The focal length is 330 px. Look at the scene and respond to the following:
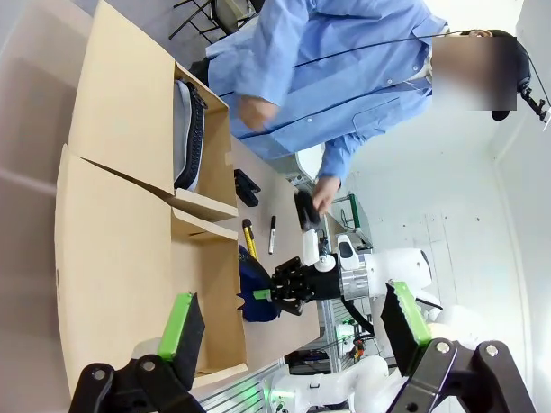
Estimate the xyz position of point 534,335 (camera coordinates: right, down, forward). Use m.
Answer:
(2.697, 1.329, 2.437)

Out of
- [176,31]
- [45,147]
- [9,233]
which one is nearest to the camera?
[9,233]

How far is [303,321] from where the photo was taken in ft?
3.477

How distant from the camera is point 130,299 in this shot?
29.5cm

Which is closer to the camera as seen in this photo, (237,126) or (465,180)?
(237,126)

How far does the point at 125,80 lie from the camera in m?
0.369

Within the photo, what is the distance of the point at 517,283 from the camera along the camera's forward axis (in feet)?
9.078

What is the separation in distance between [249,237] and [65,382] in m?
0.568

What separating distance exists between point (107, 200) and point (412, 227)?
371.4 cm

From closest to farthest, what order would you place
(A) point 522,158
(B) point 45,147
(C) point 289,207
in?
(B) point 45,147 < (C) point 289,207 < (A) point 522,158

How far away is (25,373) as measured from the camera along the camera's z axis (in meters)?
0.242

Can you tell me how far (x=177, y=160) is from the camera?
1.547ft

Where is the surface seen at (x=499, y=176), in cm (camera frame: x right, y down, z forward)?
(269.2, -36.8, 328.5)

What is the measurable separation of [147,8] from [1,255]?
231.6cm

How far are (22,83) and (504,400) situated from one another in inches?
19.61

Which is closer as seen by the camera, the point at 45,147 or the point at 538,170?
the point at 45,147

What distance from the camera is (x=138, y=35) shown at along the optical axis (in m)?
0.403

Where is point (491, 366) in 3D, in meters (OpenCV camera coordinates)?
(0.063, 0.046, 0.072)

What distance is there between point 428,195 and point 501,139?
1.175 metres

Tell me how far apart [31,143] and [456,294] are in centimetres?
368.7

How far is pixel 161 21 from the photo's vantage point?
6.845 ft

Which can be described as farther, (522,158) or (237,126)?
(522,158)

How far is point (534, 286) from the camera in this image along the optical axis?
2.559 metres
